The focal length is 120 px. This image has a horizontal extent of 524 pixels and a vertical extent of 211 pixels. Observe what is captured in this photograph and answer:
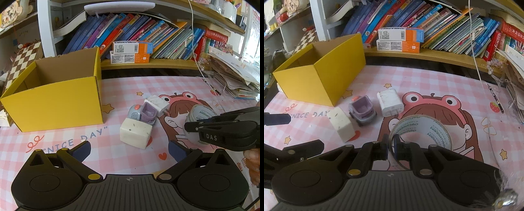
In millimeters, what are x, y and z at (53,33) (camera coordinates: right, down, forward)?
(-260, -267, 285)

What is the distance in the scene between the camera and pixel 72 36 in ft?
1.202

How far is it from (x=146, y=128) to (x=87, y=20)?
1.395 ft

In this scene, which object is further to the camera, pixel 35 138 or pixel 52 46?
pixel 52 46

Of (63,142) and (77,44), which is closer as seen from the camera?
(63,142)

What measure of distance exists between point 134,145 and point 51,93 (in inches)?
7.17

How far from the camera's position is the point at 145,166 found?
200mm

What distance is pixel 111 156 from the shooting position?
0.699ft

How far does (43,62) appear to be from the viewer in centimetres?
30.5

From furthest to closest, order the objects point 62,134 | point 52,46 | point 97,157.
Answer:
point 52,46, point 62,134, point 97,157

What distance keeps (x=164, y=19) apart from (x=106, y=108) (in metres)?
0.418

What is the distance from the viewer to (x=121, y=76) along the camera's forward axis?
1.474 ft

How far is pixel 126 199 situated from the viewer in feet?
0.136

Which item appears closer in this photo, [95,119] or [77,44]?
[95,119]

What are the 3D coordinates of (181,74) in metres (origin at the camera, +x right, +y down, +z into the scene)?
(0.276, -0.205, 0.600)

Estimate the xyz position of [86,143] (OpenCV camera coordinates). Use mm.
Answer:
(-49, 34, 125)

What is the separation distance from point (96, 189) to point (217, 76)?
0.661 m

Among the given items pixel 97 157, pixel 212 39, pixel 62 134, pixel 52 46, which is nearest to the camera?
pixel 97 157

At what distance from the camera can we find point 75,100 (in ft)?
0.679

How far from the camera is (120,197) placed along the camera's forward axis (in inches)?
1.71

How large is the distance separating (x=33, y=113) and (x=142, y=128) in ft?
0.751

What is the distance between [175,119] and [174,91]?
13.1 cm

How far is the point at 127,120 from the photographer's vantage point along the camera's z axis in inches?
8.77
